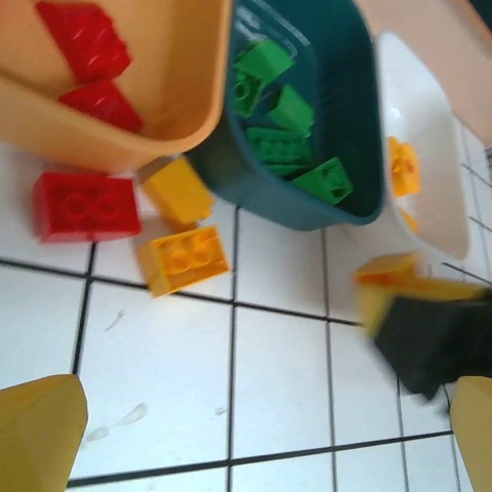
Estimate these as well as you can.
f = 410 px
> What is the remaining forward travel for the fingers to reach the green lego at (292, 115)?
29.8 centimetres
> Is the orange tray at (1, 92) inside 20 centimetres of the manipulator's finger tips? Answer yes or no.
Yes
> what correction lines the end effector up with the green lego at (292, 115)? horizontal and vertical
2.3 centimetres to the right and 1.9 centimetres up
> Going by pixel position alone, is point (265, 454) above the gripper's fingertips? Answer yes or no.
No
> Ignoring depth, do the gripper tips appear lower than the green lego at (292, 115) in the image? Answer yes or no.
Yes
